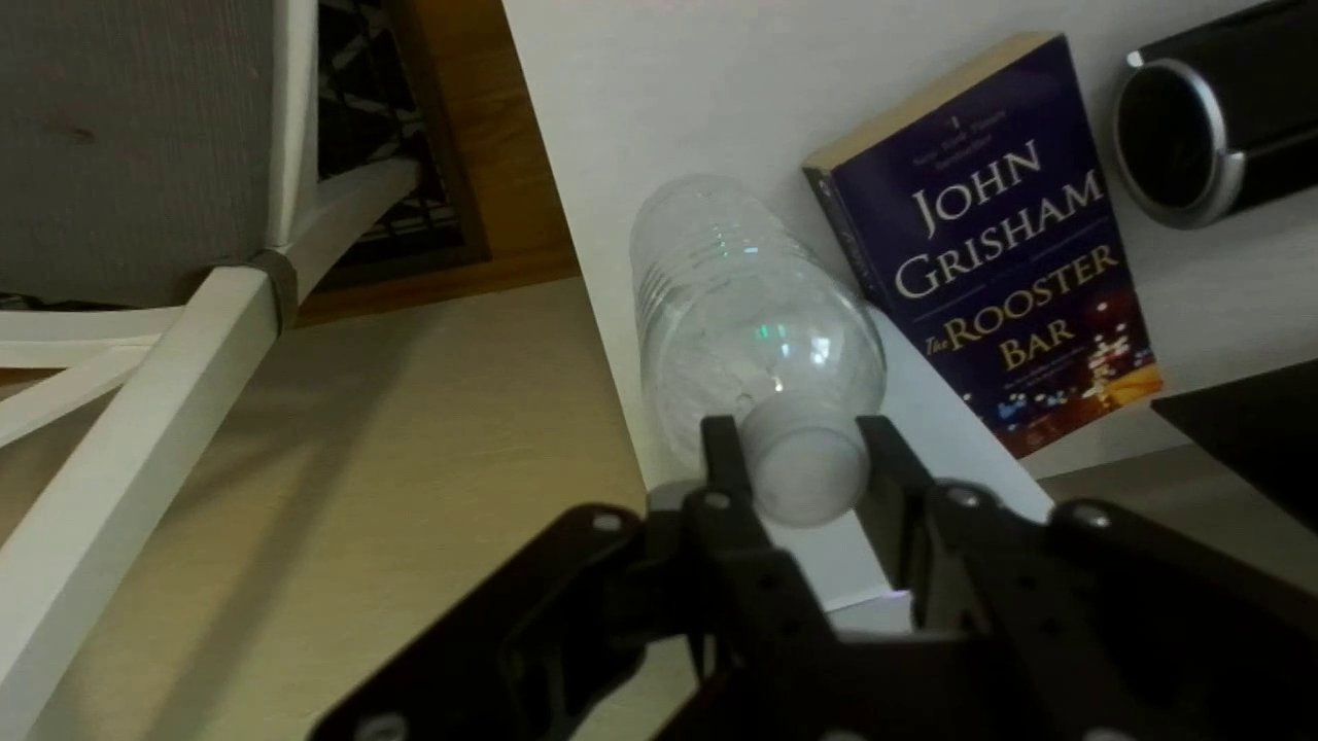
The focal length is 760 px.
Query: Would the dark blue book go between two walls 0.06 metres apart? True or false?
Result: false
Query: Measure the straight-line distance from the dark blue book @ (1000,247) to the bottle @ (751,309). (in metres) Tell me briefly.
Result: Around 0.196 metres.
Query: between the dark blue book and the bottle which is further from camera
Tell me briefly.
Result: The dark blue book, I'd say.
